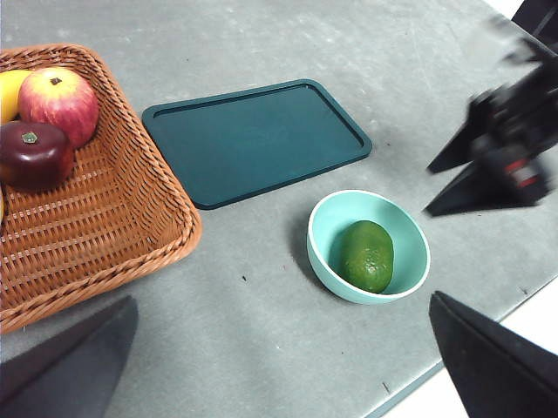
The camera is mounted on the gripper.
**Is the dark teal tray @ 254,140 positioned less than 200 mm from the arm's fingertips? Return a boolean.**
False

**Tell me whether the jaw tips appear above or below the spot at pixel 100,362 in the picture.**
Above

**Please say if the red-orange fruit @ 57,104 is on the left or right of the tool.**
left

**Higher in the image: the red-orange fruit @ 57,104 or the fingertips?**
The red-orange fruit @ 57,104

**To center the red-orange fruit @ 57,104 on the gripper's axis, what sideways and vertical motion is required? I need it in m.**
0.207 left; 0.034 up

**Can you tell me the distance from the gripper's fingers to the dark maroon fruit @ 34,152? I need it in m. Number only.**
0.303

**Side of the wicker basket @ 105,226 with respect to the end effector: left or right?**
left

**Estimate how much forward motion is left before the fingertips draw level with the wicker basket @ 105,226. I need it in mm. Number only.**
232

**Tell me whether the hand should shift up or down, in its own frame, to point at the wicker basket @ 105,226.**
down

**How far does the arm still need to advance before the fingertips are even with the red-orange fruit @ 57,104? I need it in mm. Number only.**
266

